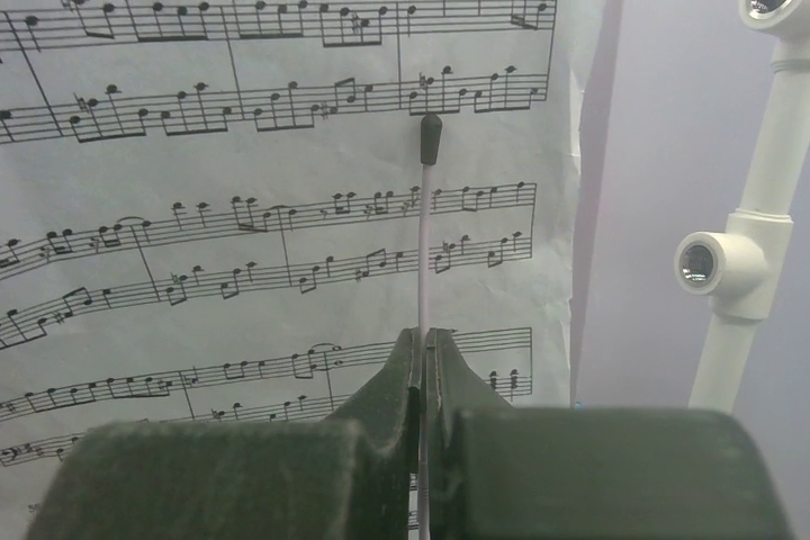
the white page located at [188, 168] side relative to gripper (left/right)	left
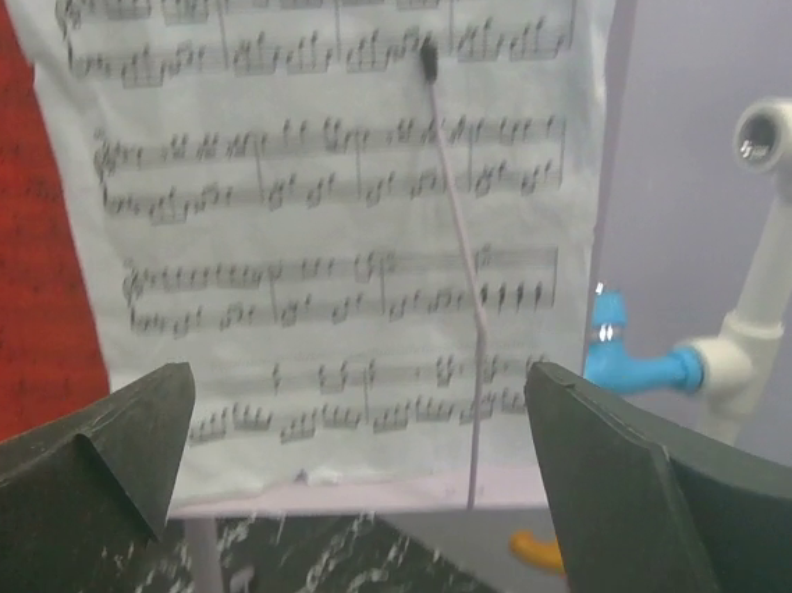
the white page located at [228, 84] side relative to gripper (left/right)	left
